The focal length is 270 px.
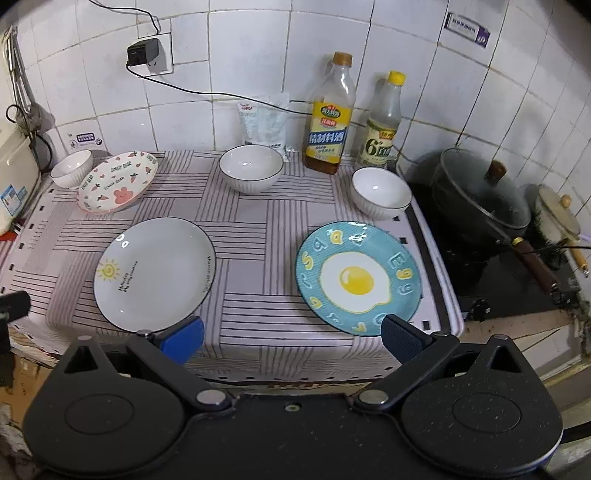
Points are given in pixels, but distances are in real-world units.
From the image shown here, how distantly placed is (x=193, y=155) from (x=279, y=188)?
0.725 ft

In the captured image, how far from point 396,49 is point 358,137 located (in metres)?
0.222

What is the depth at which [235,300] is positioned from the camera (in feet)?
1.207

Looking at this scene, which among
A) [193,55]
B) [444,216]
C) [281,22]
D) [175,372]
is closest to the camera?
[175,372]

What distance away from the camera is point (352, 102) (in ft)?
1.415

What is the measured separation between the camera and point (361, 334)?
1.133 ft

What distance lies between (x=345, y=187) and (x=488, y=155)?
0.445 metres

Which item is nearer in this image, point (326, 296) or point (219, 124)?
point (326, 296)

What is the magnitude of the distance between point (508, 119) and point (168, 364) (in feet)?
2.634

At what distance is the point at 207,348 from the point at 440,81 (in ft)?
2.158

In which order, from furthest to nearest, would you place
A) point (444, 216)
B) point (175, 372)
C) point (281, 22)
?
point (444, 216), point (281, 22), point (175, 372)

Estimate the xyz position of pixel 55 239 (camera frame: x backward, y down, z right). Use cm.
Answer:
(-39.3, -2.9, -46.2)

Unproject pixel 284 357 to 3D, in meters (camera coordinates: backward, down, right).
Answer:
(-0.368, 0.145, -0.008)

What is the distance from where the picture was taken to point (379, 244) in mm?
430

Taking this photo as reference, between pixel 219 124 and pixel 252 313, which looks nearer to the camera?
pixel 252 313

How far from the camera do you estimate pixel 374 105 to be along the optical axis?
0.451m

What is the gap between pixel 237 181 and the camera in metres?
0.456

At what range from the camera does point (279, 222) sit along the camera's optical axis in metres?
0.458

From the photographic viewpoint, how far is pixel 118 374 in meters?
0.057

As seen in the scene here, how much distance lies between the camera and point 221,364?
1.281 ft

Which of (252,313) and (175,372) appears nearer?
(175,372)

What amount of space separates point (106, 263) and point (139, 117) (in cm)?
33.9

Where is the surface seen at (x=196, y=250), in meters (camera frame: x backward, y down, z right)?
(-0.399, -0.006, -0.142)
